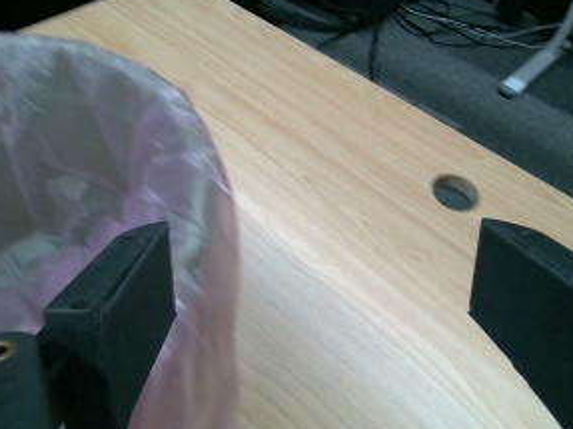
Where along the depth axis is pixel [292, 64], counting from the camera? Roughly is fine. 56 centimeters, roughly.
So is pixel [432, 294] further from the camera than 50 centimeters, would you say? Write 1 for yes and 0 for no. 0
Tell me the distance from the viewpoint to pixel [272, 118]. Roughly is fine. The camera is 49 centimeters from pixel [272, 118].
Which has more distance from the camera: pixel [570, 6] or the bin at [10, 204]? My answer is pixel [570, 6].
